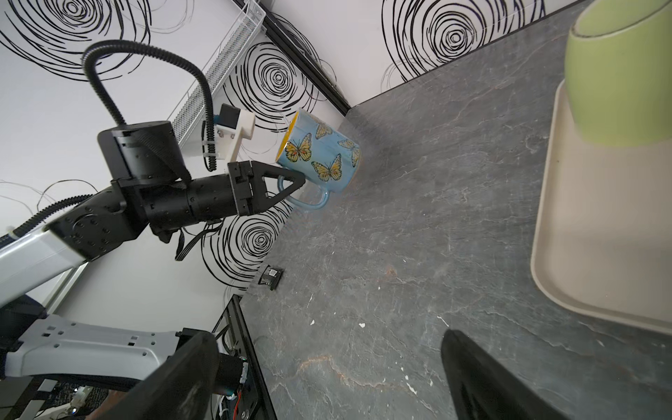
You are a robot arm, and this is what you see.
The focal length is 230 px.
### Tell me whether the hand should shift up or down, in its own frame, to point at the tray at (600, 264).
Go down.

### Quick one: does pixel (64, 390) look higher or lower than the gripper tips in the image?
Pixel (64, 390) is lower in the image.

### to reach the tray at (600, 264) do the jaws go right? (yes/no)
Yes

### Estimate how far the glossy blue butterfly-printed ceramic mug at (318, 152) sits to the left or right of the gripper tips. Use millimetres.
That's 18 mm to the left.

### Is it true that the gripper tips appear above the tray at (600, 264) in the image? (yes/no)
No.

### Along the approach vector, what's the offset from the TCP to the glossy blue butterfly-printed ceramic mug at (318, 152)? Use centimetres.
I'd say 27.5 cm.

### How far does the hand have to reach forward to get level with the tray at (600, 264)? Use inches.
I'd say 3.5 in.

